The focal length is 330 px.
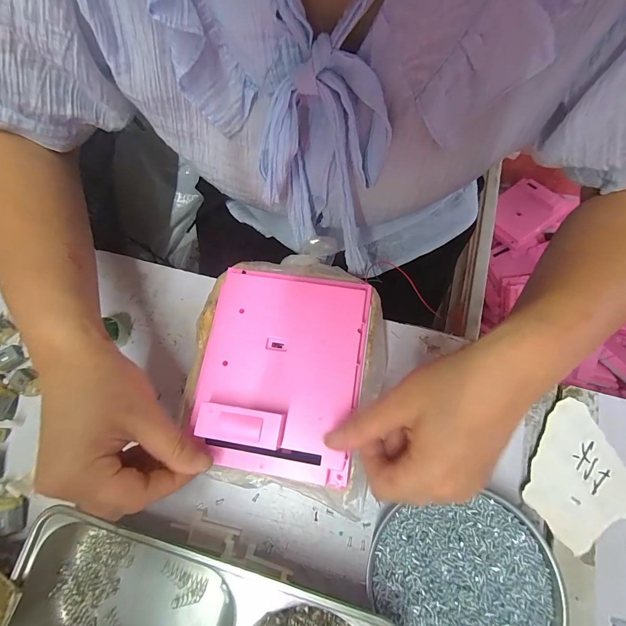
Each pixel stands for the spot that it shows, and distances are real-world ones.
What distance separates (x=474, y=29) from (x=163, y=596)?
43.2cm

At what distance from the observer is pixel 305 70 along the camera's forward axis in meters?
0.180

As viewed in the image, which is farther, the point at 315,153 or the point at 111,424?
the point at 315,153

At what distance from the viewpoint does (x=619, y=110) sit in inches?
7.69

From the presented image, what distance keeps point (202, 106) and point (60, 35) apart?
0.262 feet

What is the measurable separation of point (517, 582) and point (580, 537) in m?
0.063

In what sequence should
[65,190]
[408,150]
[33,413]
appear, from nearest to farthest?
1. [408,150]
2. [65,190]
3. [33,413]

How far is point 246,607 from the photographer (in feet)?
0.760

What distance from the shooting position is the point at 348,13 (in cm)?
16.7

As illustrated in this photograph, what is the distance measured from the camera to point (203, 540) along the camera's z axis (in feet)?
0.895

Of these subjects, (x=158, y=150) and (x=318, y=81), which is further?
(x=158, y=150)

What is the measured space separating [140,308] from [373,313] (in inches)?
9.46

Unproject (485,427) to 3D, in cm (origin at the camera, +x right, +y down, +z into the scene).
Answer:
(9.8, 6.5, 18.3)

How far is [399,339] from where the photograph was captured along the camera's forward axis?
0.312 metres

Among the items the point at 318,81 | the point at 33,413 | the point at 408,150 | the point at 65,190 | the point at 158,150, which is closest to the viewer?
the point at 318,81

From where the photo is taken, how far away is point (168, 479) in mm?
212

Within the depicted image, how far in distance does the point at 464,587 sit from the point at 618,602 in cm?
11.2

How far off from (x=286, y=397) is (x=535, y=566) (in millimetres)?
223

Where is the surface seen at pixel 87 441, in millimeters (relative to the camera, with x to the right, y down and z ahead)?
(-126, 72, 184)

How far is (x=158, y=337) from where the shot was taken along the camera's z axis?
33.1 centimetres

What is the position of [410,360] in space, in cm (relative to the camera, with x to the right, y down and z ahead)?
(9.2, 4.5, 30.4)

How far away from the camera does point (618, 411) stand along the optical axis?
0.908 ft

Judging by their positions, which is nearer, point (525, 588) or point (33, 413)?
point (525, 588)
